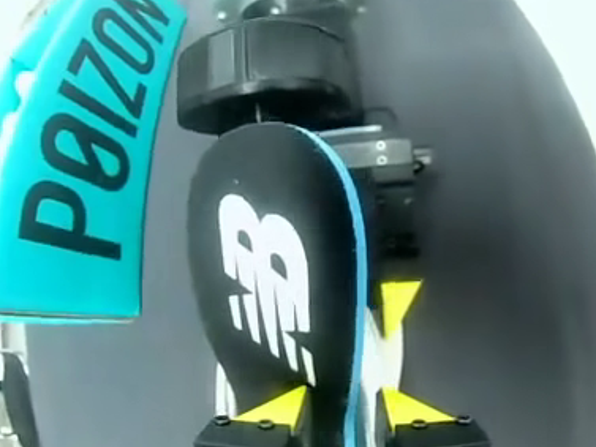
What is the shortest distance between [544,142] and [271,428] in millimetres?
250

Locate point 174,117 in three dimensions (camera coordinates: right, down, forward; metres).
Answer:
(-0.131, -0.112, 0.322)

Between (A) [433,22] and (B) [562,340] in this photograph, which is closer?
(B) [562,340]

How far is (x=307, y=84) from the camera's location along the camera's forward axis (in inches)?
4.18

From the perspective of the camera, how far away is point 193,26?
368 mm

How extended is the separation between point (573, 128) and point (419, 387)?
0.748 ft

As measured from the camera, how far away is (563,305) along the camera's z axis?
0.162 m

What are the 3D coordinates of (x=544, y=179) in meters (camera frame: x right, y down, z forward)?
(0.170, -0.037, 0.187)

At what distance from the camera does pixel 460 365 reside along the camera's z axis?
0.581 feet

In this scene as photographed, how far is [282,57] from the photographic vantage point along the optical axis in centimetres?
10.2

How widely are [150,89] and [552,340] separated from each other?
42.3cm

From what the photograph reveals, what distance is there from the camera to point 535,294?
171mm

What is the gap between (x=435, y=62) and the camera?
0.786ft

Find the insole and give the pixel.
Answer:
(280, 288)

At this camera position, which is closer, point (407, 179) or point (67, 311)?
point (407, 179)

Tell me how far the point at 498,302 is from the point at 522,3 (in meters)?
0.305

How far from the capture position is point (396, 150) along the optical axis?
150mm

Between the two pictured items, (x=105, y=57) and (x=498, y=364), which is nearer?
(x=498, y=364)
